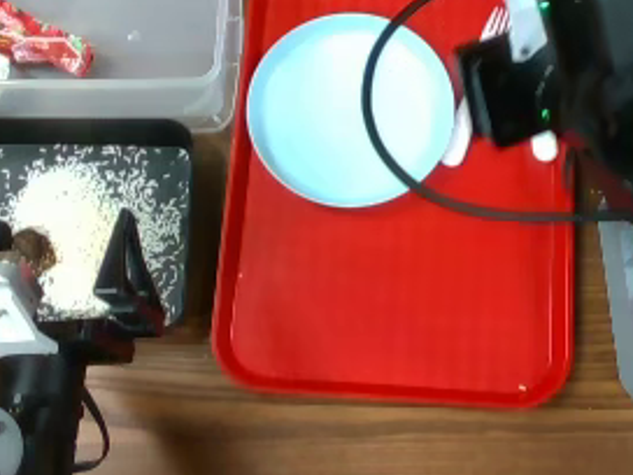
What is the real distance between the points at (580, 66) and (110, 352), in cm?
36.3
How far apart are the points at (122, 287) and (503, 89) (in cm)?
27.4
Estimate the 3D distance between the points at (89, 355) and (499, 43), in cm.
34.0
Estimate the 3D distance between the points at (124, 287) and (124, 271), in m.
0.015
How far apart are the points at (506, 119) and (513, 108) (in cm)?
0.8
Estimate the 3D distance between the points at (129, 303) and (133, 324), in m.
0.026
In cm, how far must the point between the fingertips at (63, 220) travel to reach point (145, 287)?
7.9
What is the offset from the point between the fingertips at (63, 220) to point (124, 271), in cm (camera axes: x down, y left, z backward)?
3.2, -5.7, 6.0
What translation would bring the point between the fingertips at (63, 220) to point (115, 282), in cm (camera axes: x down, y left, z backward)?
3.9, -5.2, 6.7
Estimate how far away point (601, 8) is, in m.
0.524
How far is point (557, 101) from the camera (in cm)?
62.6
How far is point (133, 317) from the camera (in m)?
0.704
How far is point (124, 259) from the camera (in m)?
0.703
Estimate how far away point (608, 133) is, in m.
0.553
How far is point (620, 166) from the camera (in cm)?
52.6
